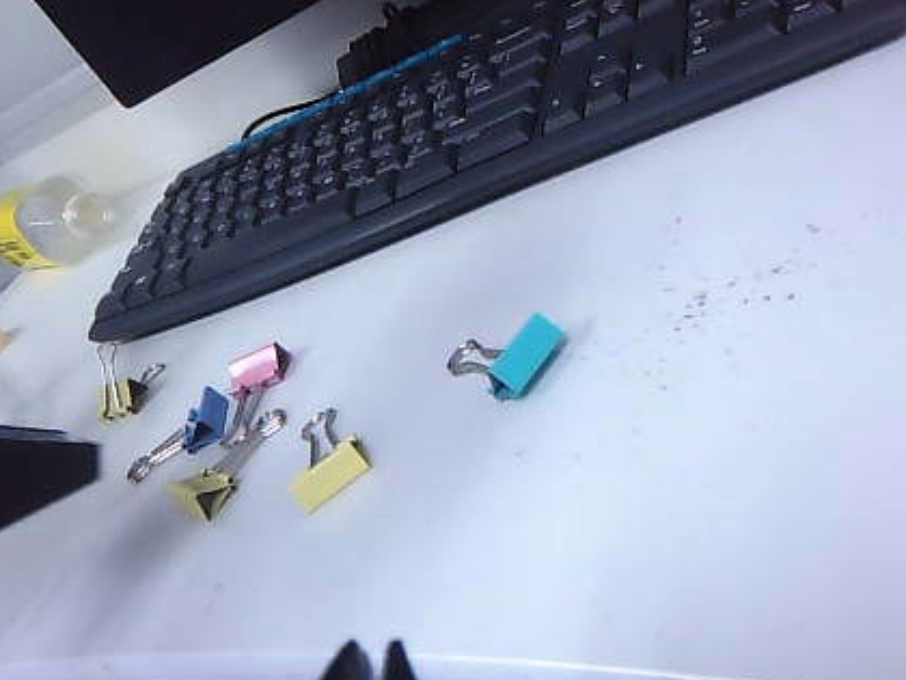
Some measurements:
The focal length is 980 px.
If the arm reached for the image centre instead of the blue clip seen at [208, 417], which way would it be off from the blue clip seen at [208, 417], right or left?
[A] right [B] left
A
If this photo were rotated 180 degrees, which side would the pink clip seen at [266, 363] be on, left or right?
[A] left [B] right
B
Is 'go left' good advice for getting the gripper to the blue clip seen at [208, 417], judging by the camera view?
[A] yes [B] no
A
